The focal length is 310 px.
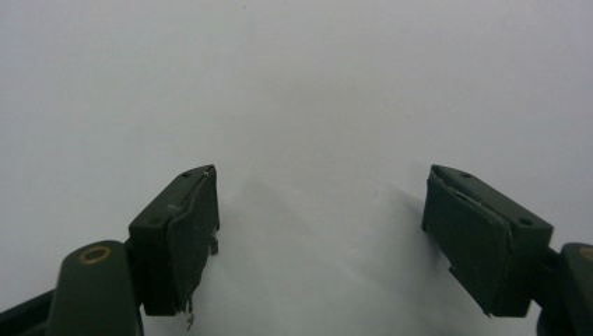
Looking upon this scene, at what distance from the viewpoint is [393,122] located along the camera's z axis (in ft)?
0.455

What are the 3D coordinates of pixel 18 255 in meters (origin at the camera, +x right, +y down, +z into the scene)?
(-0.097, 0.031, 0.105)

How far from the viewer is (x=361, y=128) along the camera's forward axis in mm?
137

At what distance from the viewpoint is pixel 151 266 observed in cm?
6.2

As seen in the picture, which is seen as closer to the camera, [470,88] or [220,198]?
[220,198]

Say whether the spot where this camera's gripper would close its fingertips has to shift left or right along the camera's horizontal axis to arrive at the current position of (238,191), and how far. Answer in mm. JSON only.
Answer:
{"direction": "left", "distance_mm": 32}

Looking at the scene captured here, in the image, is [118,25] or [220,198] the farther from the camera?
[118,25]

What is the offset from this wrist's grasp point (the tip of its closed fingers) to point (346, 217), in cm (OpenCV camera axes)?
(1.0, 1.3, 0.5)

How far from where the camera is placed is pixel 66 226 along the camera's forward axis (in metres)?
0.111

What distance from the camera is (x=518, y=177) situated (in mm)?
128

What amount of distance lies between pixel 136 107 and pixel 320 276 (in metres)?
0.110

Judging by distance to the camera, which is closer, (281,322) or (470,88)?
(281,322)

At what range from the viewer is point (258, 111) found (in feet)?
0.454

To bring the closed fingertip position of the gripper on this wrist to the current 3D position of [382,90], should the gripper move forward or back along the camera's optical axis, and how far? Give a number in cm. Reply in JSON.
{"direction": "forward", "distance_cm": 3.5}

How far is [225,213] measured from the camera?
112 millimetres

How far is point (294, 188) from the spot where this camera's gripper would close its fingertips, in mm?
14

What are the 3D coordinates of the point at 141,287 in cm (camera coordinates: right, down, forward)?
(-3.2, 2.5, 6.2)

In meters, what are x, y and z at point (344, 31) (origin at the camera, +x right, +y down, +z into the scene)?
(0.027, -0.075, 0.167)

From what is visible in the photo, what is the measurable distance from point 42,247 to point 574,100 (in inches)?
9.43

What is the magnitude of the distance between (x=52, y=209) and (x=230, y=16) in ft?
0.419

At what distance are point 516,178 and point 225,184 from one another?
121 mm

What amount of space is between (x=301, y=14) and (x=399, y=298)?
15.3 cm

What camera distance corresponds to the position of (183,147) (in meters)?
0.129

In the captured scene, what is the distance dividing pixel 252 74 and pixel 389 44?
0.076 meters

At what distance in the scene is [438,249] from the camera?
0.111 m
